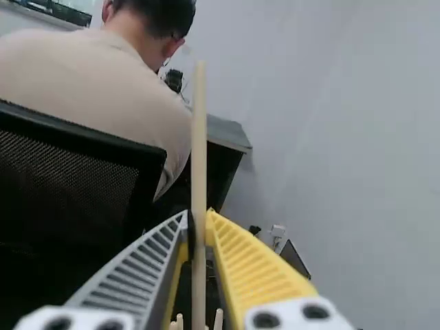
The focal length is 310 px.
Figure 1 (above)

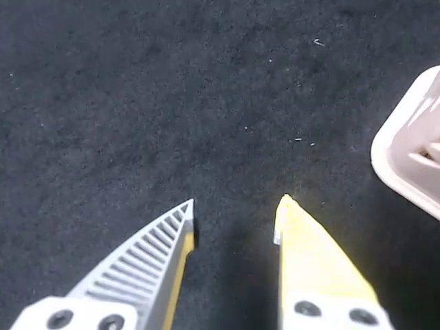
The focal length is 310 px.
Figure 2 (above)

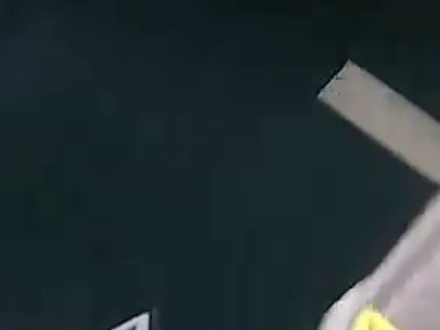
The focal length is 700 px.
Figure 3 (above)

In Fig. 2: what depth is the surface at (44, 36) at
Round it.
Around 0.2 meters

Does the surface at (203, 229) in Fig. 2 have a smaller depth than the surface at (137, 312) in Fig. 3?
Yes

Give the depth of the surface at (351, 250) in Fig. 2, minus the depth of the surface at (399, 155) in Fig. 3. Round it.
-0.2 meters

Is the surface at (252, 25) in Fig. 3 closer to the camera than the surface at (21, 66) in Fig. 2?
No

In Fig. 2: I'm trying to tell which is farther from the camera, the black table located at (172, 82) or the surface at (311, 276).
The black table located at (172, 82)

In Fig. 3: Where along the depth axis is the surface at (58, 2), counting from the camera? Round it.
Around 0.4 meters

